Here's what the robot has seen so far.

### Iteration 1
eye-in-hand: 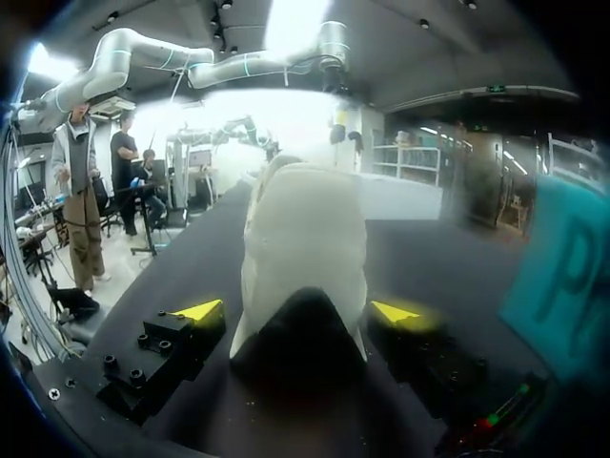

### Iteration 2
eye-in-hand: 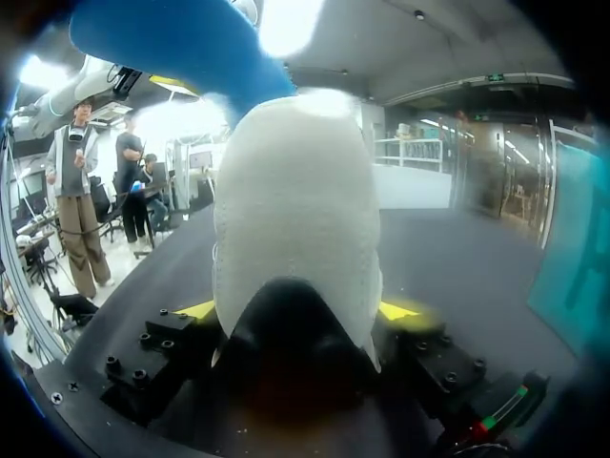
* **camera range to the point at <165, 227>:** 164 cm
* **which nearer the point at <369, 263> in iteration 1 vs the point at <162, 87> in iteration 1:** the point at <369, 263> in iteration 1
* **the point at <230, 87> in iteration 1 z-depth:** 348 cm
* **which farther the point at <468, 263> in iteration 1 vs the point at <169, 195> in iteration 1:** the point at <169, 195> in iteration 1
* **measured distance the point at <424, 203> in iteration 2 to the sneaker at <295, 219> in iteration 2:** 50 cm
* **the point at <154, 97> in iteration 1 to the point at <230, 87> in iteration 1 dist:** 188 cm
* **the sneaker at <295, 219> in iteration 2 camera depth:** 7 cm
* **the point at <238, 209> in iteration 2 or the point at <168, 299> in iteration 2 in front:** the point at <238, 209> in iteration 2
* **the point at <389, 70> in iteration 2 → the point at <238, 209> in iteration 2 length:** 496 cm
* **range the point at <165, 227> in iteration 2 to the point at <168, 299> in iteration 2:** 191 cm
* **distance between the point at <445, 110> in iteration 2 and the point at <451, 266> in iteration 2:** 484 cm
